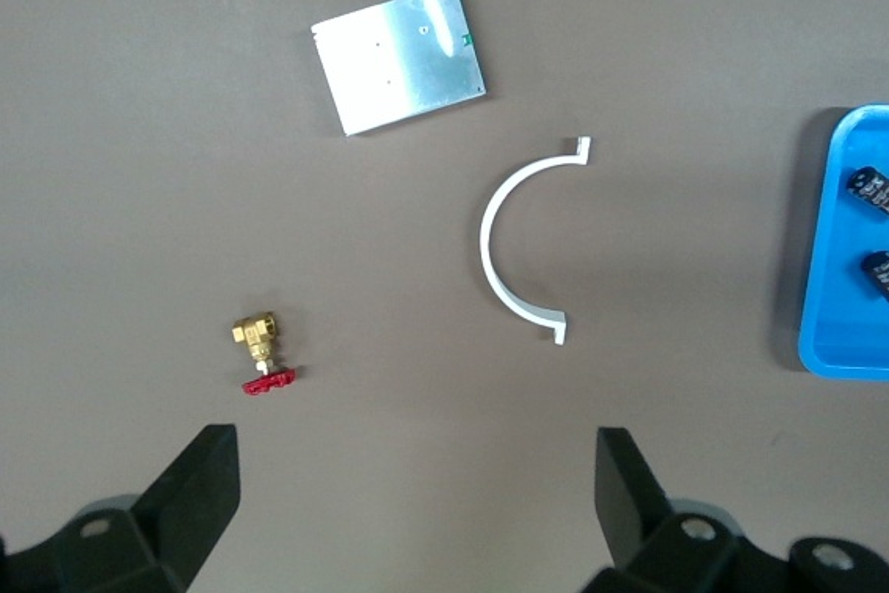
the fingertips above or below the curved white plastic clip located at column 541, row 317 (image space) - Below
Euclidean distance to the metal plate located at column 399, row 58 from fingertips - 16.6 inches
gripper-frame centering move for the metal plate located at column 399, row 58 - Left by 1.5 inches; up by 7.0 inches
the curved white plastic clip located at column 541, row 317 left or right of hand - Right
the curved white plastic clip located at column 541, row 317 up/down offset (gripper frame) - Down by 2.3 inches
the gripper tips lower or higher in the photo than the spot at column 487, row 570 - Higher
